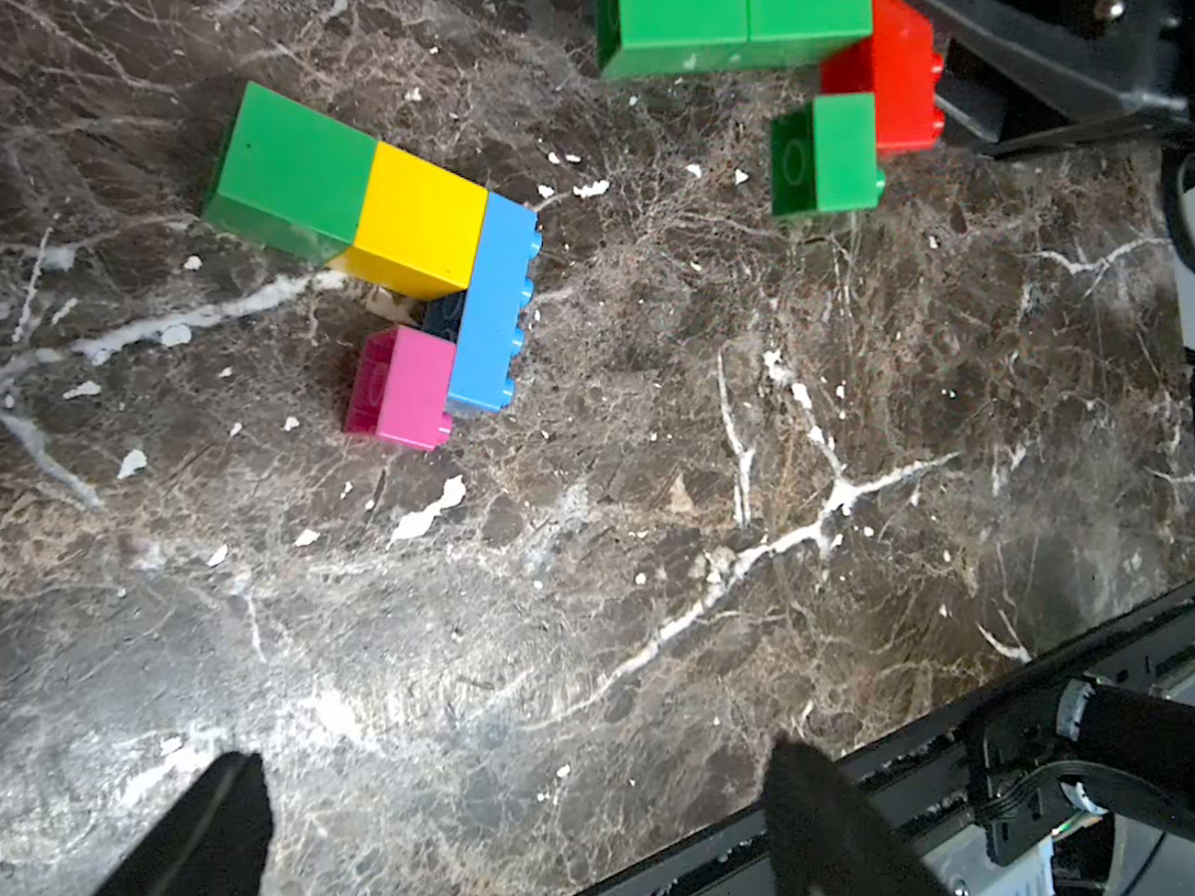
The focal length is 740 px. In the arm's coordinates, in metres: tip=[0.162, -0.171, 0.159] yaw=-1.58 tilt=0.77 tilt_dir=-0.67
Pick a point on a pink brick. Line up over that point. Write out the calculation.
Pink brick: pixel (404, 375)
Where the gripper would land: (254, 589)
Offset right in the image ≈ 0.034 m
Offset up in the image ≈ 0.059 m
Image right, in the arm's axes = (cos(yaw), sin(yaw)) = (cos(-1.58), sin(-1.58)) = (-0.009, -1.000)
Image up, in the arm's axes = (-sin(yaw), cos(yaw)) = (1.000, -0.009)
Move = offset right * image right + offset up * image up = 0.034 * (-0.009, -1.000) + 0.059 * (1.000, -0.009) = (0.059, -0.035) m
New position = tip + move = (0.162, -0.171) + (0.059, -0.035) = (0.221, -0.206) m
Length of the move = sqrt(0.059^2 + (-0.035)^2) = 0.069 m
Lined up to begin with (within 0.02 m)? 0.069 >= 0.02, so no
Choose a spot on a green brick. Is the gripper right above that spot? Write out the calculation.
Green brick: pixel (294, 174)
Where the gripper would land: (254, 589)
Offset right in the image ≈ 0.001 m
Offset up in the image ≈ 0.110 m
Image right, in the arm's axes = (cos(yaw), sin(yaw)) = (cos(-1.58), sin(-1.58)) = (-0.009, -1.000)
Image up, in the arm's axes = (-sin(yaw), cos(yaw)) = (1.000, -0.009)
Move = offset right * image right + offset up * image up = 0.001 * (-0.009, -1.000) + 0.110 * (1.000, -0.009) = (0.110, -0.002) m
New position = tip + move = (0.162, -0.171) + (0.110, -0.002) = (0.272, -0.173) m
Length of the move = sqrt(0.110^2 + (-0.002)^2) = 0.110 m
Lined up (within 0.02 m)? 0.110 >= 0.02, so no
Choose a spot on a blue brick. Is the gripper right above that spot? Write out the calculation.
Blue brick: pixel (491, 339)
Where the gripper would land: (254, 589)
Offset right in the image ≈ 0.063 m
Offset up in the image ≈ 0.071 m
Image right, in the arm's axes = (cos(yaw), sin(yaw)) = (cos(-1.58), sin(-1.58)) = (-0.009, -1.000)
Image up, in the arm's axes = (-sin(yaw), cos(yaw)) = (1.000, -0.009)
Move = offset right * image right + offset up * image up = 0.063 * (-0.009, -1.000) + 0.071 * (1.000, -0.009) = (0.070, -0.064) m
New position = tip + move = (0.162, -0.171) + (0.070, -0.064) = (0.232, -0.235) m
Length of the move = sqrt(0.070^2 + (-0.064)^2) = 0.095 m
Lined up (within 0.02 m)? 0.095 >= 0.02, so no
